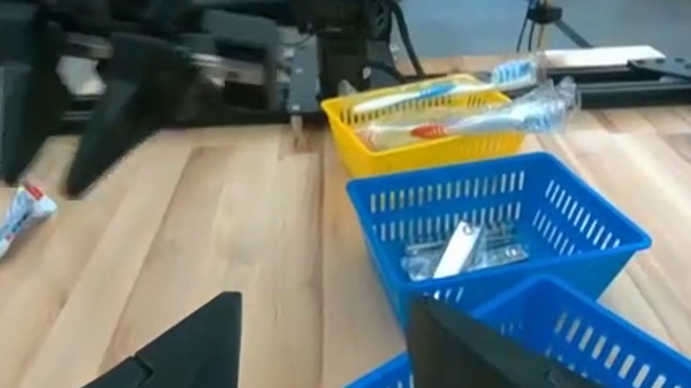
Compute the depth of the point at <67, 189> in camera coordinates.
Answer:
Approximately 22.0cm.
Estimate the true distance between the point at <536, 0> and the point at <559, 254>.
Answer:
~88.9cm
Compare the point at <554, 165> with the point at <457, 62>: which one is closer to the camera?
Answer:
The point at <554, 165> is nearer.
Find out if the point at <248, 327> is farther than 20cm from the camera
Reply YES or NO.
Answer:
YES
